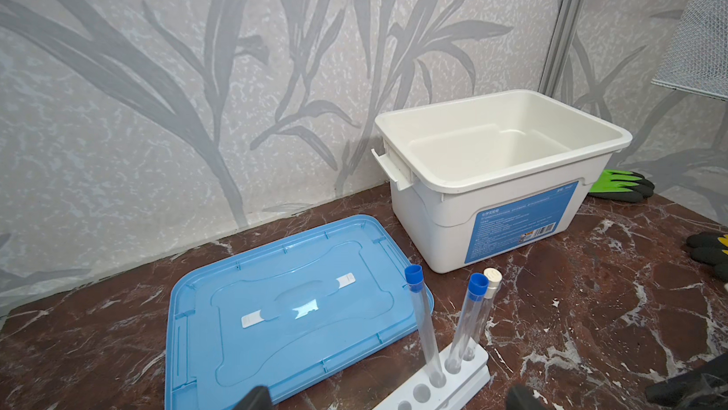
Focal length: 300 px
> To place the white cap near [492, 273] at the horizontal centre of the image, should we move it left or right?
left
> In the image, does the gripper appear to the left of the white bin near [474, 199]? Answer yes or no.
yes
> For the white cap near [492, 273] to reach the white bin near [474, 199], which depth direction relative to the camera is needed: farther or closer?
farther
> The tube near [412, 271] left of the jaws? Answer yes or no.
no
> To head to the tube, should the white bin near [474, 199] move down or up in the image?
down
